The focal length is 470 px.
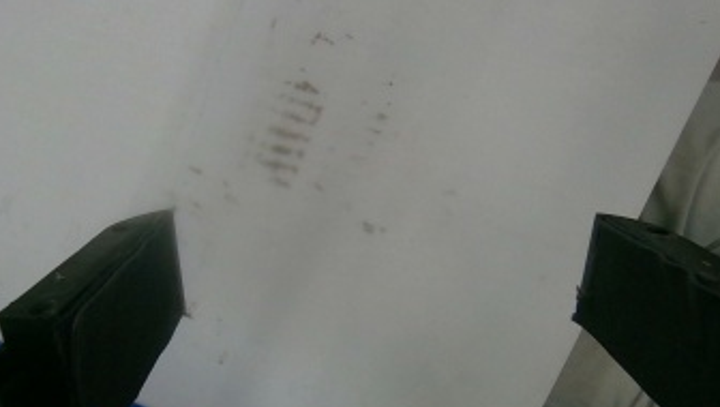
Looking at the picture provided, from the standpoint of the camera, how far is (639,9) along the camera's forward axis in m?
0.307

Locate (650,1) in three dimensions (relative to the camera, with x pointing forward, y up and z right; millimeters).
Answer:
(307, 128, 183)

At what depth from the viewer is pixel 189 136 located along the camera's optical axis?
0.317 m

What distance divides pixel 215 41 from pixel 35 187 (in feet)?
0.550

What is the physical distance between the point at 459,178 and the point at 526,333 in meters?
0.116

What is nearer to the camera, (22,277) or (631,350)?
(631,350)

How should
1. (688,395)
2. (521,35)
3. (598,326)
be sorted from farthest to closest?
(521,35)
(598,326)
(688,395)

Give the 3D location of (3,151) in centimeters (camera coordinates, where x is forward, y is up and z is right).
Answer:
(32.0, 3.8, -25.7)

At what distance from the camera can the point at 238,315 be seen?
32.5 centimetres

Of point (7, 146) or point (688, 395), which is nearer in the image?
point (688, 395)

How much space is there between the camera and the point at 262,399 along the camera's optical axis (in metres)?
0.329

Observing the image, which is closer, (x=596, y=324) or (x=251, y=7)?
(x=596, y=324)

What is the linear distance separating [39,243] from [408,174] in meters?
0.270

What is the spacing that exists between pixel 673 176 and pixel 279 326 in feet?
1.267

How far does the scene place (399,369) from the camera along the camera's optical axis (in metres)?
0.326

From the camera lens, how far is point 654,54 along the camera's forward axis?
31.0cm

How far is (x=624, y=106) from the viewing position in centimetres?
31.2

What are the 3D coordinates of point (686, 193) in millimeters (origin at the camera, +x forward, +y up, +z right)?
(449, 9, 304)

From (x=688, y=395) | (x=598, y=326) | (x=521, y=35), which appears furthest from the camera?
(x=521, y=35)

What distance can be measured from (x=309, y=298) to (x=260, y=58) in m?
0.168

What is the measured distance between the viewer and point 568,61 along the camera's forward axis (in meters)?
0.310

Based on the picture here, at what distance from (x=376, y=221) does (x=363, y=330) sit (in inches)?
3.05

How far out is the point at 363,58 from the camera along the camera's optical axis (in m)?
0.312
